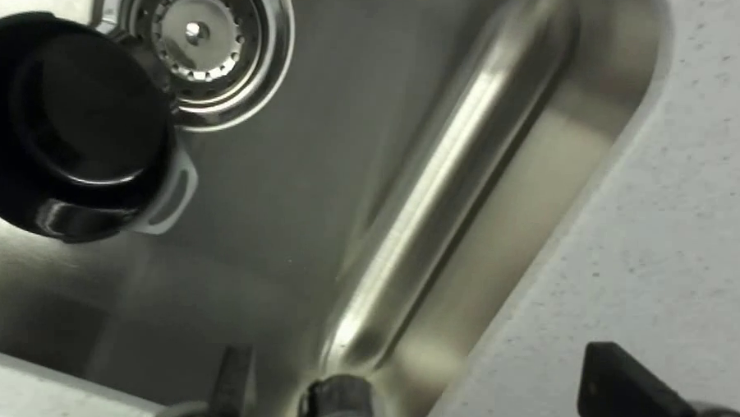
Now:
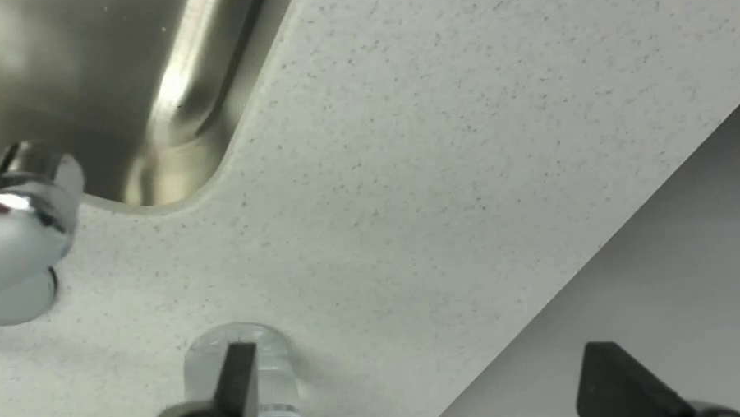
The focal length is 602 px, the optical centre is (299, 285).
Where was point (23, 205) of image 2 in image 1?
out of view
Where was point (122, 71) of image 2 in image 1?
[298, 316]
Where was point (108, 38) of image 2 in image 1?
[291, 288]
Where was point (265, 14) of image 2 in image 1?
[448, 277]
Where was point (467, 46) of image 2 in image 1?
[680, 328]
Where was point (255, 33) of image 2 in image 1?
[434, 292]
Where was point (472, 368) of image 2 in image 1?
out of view
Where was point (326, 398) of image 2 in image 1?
out of view
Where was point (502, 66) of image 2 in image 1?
[712, 345]
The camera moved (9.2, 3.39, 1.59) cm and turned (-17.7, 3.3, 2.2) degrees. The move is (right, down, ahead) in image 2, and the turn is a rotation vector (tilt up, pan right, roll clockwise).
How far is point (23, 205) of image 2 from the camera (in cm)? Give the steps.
Same point in image 1: out of view, so can't triangulate
Depth by eye ≈ 14.3 cm
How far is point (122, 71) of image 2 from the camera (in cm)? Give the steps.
Same point in image 1: (298, 316)
Lens distortion: small
With the camera's turn undone = (298, 316) rotated by (17.7, -3.3, -2.2) degrees = (260, 127)
Disparity in x = 260 - 122 = 138 px
Pixels from centre = 260 - 299 = -39 px
Depth = (focal length * move right - pixels from centre * move ahead) / disparity = (602 * 9.2 - (-39) * 1.59) / 138 = (5538.4 - (-62.01)) / 138 = 5600.41 / 138 = 40.6 cm
